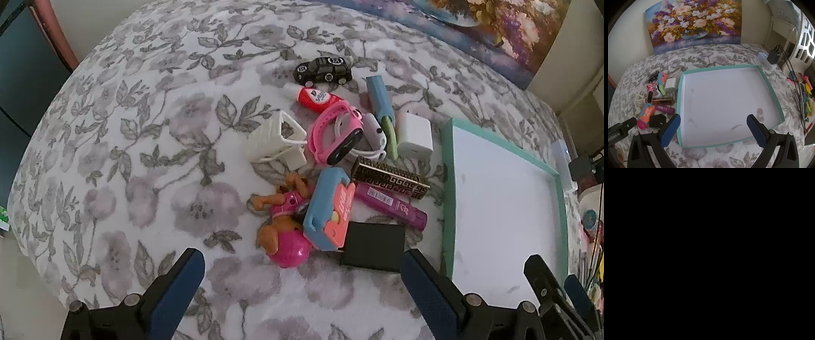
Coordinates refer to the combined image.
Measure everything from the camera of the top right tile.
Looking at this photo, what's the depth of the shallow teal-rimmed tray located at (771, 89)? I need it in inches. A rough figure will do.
About 9 in

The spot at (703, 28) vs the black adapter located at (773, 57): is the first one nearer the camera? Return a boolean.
False

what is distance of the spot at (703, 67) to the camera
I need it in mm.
About 304 mm

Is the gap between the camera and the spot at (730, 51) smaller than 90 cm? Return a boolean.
True

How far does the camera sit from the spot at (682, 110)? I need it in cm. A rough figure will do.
About 21 cm

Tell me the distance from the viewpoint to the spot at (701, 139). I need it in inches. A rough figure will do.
About 7 in

